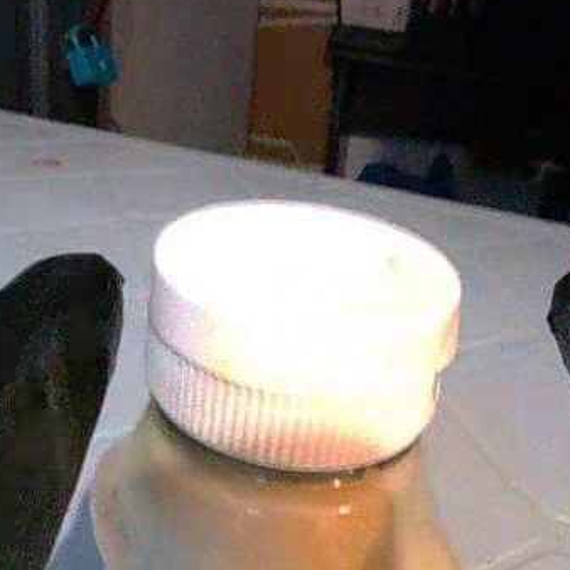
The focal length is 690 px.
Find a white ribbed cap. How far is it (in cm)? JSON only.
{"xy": [302, 341], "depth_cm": 7.5}
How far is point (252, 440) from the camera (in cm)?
8.0
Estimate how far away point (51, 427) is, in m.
0.076
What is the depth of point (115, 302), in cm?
9.4
